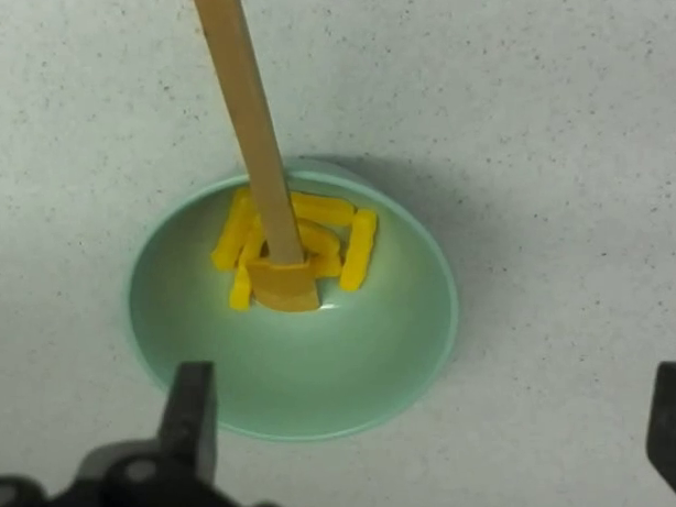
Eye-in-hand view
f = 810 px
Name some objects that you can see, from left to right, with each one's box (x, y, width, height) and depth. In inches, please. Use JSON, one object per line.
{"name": "green bowl", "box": [127, 161, 332, 280], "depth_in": 18.6}
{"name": "yellow stick", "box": [211, 188, 44, 83], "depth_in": 16.7}
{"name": "yellow stick", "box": [339, 209, 39, 82], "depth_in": 16.8}

